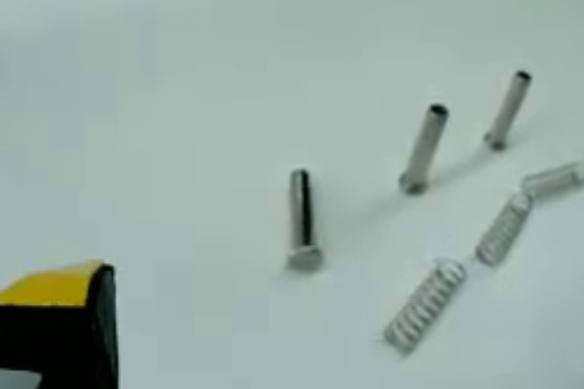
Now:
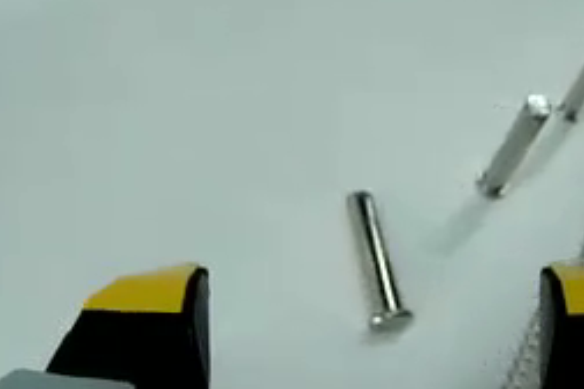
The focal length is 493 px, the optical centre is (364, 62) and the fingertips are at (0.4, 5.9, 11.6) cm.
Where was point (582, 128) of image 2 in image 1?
[508, 154]
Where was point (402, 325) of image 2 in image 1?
[315, 268]
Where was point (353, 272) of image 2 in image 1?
[285, 227]
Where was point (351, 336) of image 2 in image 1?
[273, 270]
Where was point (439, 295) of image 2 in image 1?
[349, 256]
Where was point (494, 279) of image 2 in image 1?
[397, 252]
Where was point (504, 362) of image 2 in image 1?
[391, 312]
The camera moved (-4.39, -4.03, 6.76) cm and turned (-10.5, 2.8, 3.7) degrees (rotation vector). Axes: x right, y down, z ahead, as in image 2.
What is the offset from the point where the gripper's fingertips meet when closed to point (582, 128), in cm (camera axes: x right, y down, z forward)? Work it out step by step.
Same point in image 1: (508, 154)
Lens distortion: too large to triangulate
Depth ≈ 26.2 cm
Right of the camera ≈ 12.5 cm
Down from the camera ≈ 3.8 cm
Offset = (right, down, depth) - fingertips = (12.5, 3.8, 26.2) - (0.4, 5.9, 11.6) = (12.1, -2.1, 14.6) cm
Is that point where the fingertips would close? no
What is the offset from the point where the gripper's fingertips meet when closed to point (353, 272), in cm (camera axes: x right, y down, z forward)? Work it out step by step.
Same point in image 1: (285, 227)
Lens distortion: noticeable, but triangulation still works here
Corrected for the turn = (285, 227) rotated by (10.5, -2.8, -3.7) degrees = (272, 138)
Parallax in y = 138 - 272 = -134 px
Pixels from centre = 138 - 62 = 76 px
Depth = (focal length · move down - pixels from centre · move ahead) / parallax = (493 · (-4.03) - 76 · 6.76) / (-134) = (-1986.79 - 513.76) / (-134) = -2500.55 / (-134) = 18.7 cm
Right of the camera ≈ -0.5 cm
Down from the camera ≈ 8.5 cm
Offset = (right, down, depth) - fingertips = (-0.5, 8.5, 18.7) - (0.4, 5.9, 11.6) = (-0.9, 2.6, 7.1) cm
Is that point where the fingertips would close? no
